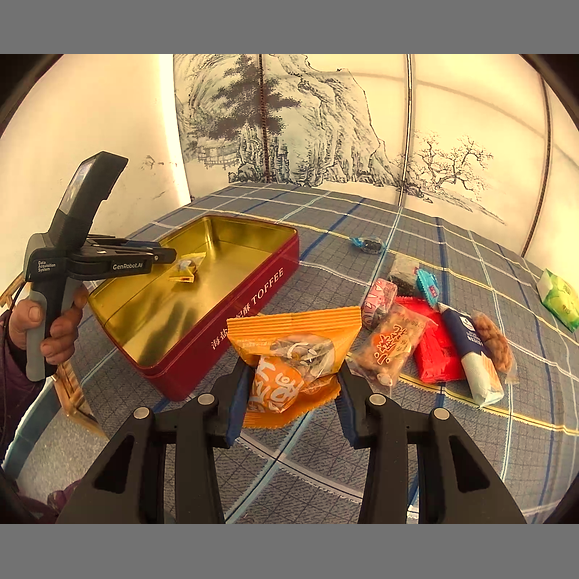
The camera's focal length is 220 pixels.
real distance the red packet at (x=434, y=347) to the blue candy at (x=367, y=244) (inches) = 7.5
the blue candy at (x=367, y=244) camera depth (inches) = 12.4
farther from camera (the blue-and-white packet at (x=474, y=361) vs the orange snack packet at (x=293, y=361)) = blue-and-white packet
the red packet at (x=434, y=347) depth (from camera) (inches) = 6.9
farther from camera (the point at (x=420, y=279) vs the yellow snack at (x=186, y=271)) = yellow snack at (x=186, y=271)
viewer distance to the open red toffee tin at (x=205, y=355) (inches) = 6.8
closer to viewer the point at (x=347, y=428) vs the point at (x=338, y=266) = point at (x=347, y=428)
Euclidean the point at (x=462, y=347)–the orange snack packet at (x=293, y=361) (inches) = 6.9
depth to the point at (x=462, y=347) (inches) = 6.3
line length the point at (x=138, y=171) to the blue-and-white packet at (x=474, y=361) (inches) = 49.6
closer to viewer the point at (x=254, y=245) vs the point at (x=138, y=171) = point at (x=254, y=245)
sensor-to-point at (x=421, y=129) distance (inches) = 17.0
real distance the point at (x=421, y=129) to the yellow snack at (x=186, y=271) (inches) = 28.5
